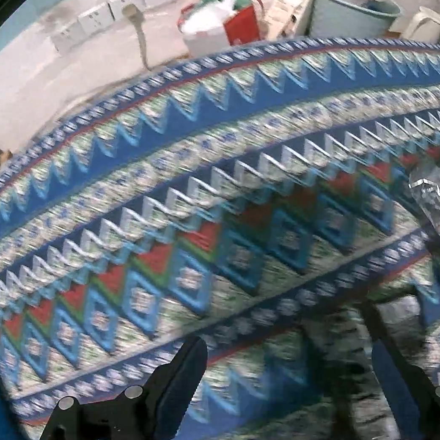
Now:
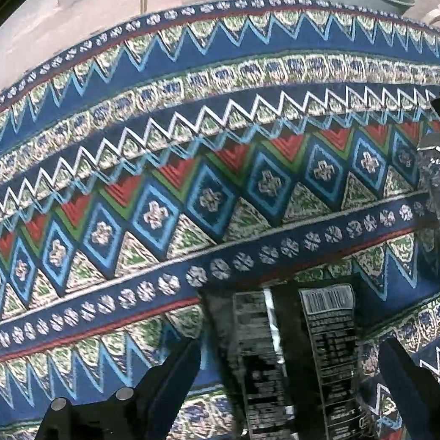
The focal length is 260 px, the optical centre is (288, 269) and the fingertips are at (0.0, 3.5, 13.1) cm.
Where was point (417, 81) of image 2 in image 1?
[409, 108]
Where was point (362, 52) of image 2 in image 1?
[359, 88]
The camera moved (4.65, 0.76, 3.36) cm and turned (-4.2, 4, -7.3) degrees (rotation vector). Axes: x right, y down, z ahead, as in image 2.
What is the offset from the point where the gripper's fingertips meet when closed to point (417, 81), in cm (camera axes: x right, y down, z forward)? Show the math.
Match in image 1: (409, 108)
Lens distortion: too large to triangulate
Estimated depth ≈ 17.5 cm
Right of the camera ≈ 12.3 cm
Down from the camera ≈ -17.8 cm
From the fingertips = (right, down, depth) - fingertips = (12.3, -17.8, 17.5) - (0.0, 3.5, 13.1) = (12.3, -21.3, 4.4) cm
Would closing now pinch that exact spot? no
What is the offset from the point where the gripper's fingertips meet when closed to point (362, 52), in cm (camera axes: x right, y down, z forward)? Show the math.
Match in image 1: (359, 88)
Lens distortion: too large to triangulate
Estimated depth ≈ 15.8 cm
Right of the camera ≈ 6.4 cm
Down from the camera ≈ -18.7 cm
From the fingertips = (right, down, depth) - fingertips = (6.4, -18.7, 15.8) - (0.0, 3.5, 13.1) = (6.4, -22.2, 2.7) cm
Would closing now pinch that exact spot? no
